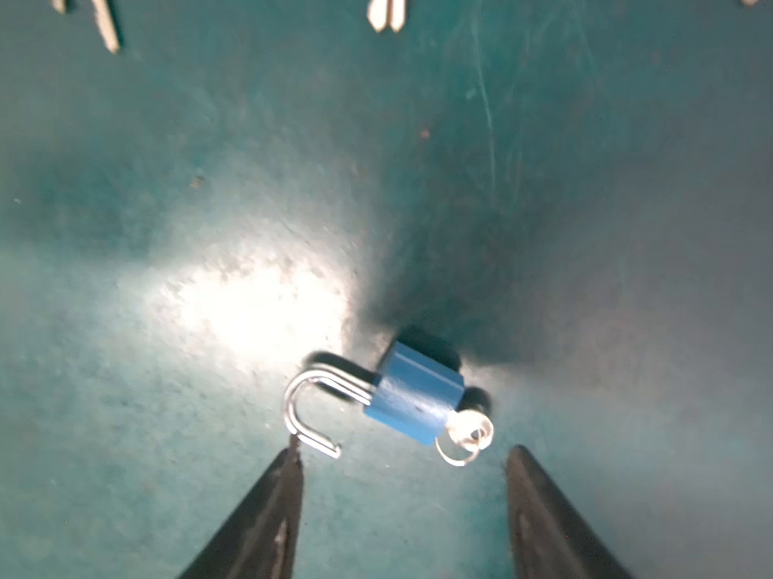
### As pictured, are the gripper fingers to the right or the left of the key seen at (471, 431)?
left

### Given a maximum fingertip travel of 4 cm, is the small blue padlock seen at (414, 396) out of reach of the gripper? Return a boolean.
false

